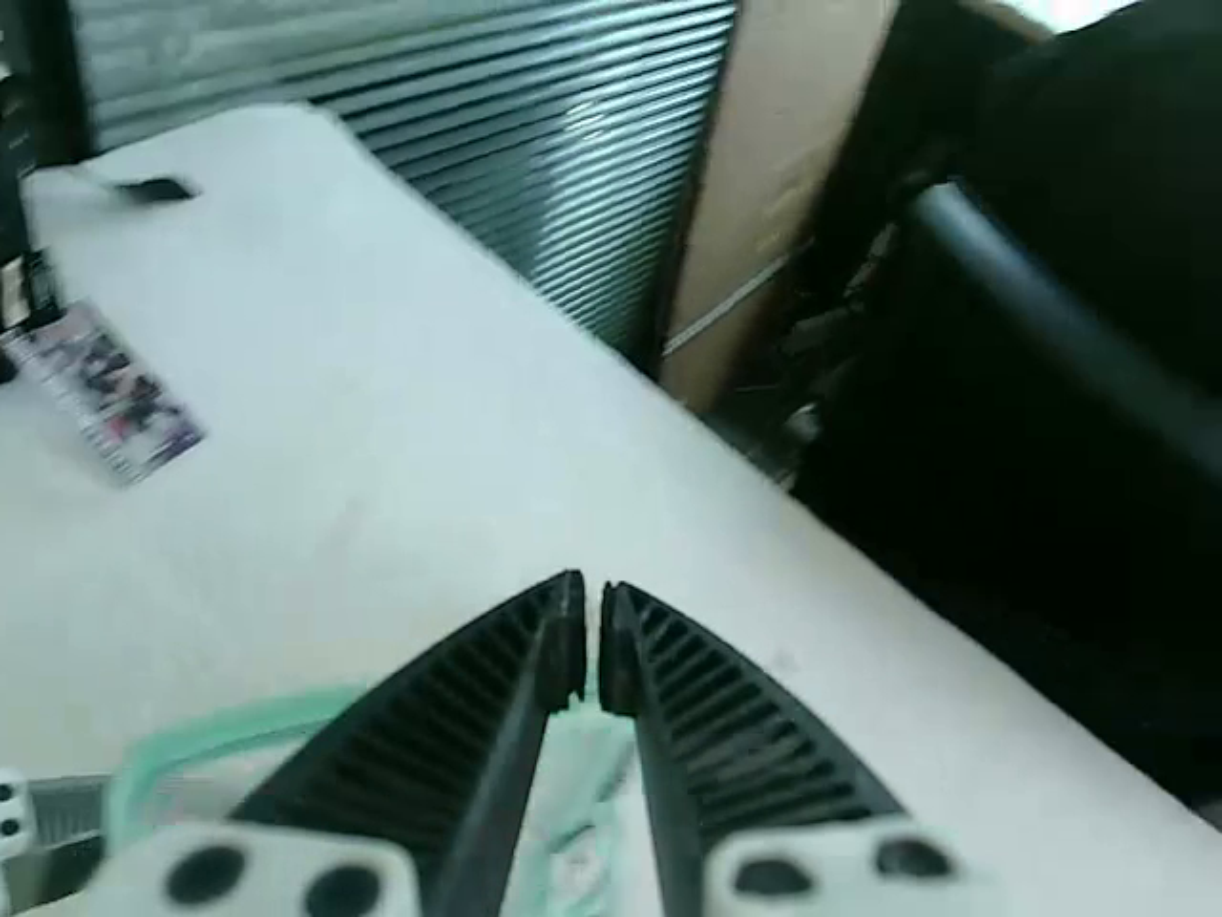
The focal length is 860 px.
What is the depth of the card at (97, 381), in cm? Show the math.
Real size: about 9.4 cm
Edges: (46, 325), (168, 459)
Size in the image = sqrt((168 - 46)^2 + (459 - 325)^2) = 181 px
Depth = focal length * real size / size in the image = 860 * 9.4 / 181 = 44.7 cm
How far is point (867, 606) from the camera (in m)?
0.522
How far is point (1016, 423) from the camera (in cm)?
50.5
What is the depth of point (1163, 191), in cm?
47.8
